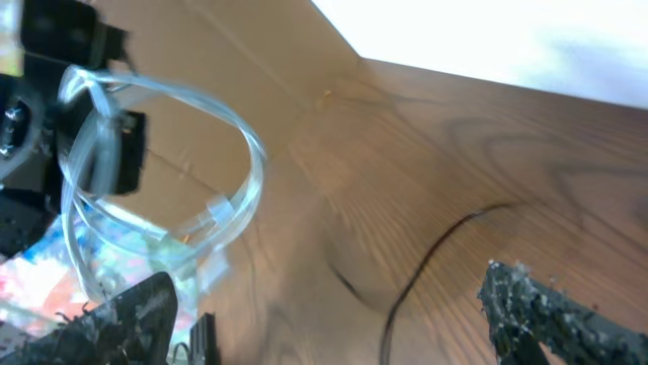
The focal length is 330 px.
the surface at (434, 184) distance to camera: 0.513 m
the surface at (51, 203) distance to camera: 0.278 m
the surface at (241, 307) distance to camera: 0.699 m
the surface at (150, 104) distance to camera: 0.886 m
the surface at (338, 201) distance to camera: 0.663 m
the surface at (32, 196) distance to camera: 0.269 m
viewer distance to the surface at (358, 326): 0.466 m
